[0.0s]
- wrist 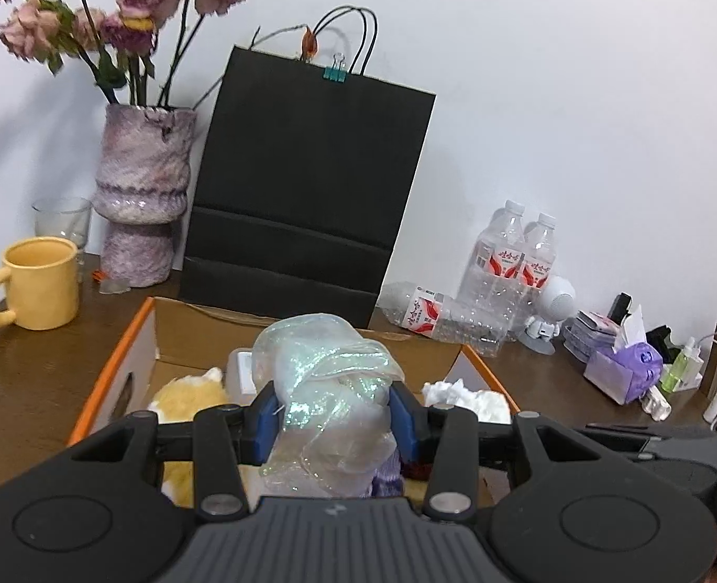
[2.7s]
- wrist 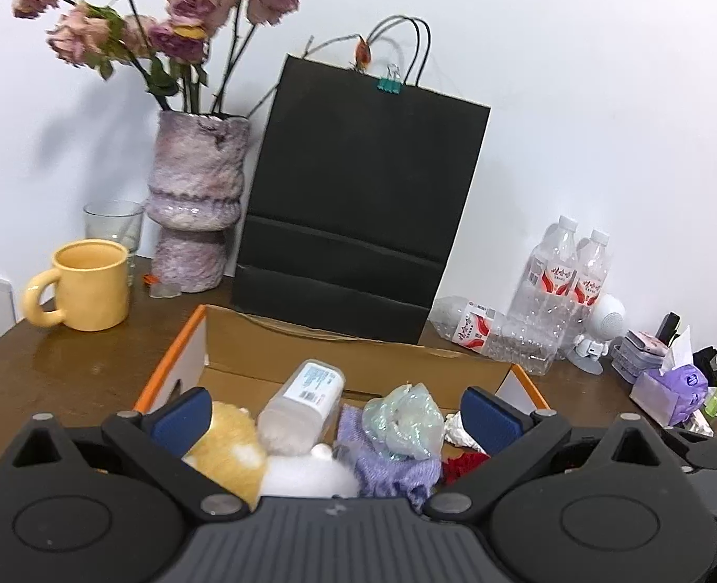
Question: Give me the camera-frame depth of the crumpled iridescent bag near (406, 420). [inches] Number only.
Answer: 11.9

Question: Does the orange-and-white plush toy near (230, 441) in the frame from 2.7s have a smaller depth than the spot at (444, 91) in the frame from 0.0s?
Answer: yes

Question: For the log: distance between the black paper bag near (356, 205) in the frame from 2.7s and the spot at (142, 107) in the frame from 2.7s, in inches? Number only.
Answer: 15.4

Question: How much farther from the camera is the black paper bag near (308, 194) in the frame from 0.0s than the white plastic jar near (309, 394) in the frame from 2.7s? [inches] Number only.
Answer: 6.8

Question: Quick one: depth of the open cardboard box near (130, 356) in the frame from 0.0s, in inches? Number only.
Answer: 10.2

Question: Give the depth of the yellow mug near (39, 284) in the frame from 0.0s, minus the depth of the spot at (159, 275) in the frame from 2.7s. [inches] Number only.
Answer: -7.4

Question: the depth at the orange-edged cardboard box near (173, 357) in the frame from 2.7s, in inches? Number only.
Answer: 10.5

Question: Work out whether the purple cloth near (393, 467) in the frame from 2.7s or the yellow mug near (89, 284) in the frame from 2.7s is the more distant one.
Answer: yellow mug

